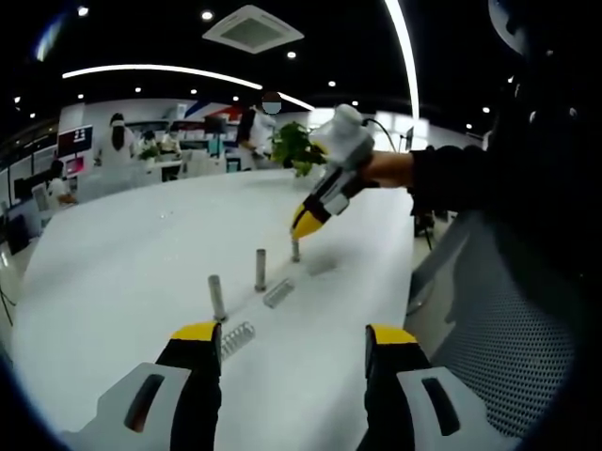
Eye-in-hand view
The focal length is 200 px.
[request] how much further is the surface at (399, 99) than the surface at (259, 209) from the cam
Give it in centimeters.
[reply] 263.2 cm
[request] Report the depth value at the surface at (335, 303). Give it in centimeters.
[reply] 24.4 cm
[request] Report the point-to-point distance between the surface at (259, 209) and the surface at (399, 99). Give it in centimeters.
[reply] 450.1 cm
[request] Tell me if the surface at (272, 387) is nearer to the camera than 30 cm. Yes or no?
[reply] Yes
[request] hey which is further back, the surface at (179, 163) or the surface at (198, 266)
[reply] The surface at (179, 163)
